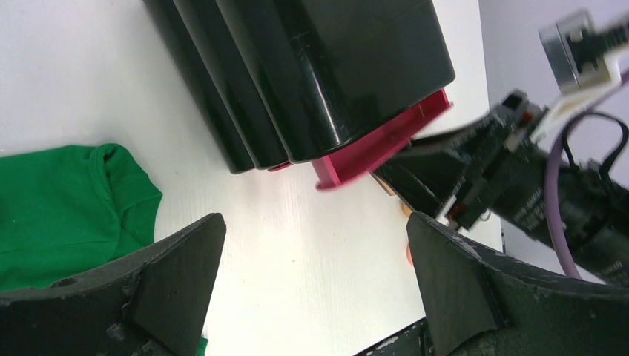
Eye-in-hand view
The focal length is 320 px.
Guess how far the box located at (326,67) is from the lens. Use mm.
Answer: 204 millimetres.
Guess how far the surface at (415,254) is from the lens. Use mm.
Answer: 136 millimetres.
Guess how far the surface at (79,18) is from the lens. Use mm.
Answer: 275 millimetres.
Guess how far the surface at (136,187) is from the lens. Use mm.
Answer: 285 millimetres.
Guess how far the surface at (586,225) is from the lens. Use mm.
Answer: 195 millimetres.
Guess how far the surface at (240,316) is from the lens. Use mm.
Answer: 347 millimetres.
